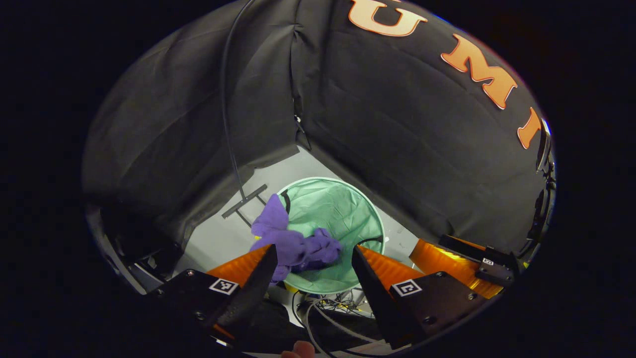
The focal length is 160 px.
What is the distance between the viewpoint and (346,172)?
811 millimetres

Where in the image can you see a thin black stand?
[243, 201]

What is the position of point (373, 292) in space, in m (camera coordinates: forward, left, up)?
(0.081, -0.040, -0.088)

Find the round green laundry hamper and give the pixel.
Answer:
(348, 209)

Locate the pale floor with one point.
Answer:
[218,238]

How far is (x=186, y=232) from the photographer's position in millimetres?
488

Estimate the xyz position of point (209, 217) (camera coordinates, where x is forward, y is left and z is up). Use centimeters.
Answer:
(57.7, 47.9, -18.2)

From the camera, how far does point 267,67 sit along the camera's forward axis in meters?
0.41

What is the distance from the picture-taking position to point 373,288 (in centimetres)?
8.3

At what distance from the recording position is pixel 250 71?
1.260 feet

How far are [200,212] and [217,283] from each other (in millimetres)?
675

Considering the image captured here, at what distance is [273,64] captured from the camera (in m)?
0.41

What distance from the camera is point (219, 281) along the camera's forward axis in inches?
2.60

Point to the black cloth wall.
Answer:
[397,124]

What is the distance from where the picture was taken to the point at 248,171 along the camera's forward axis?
0.72 meters
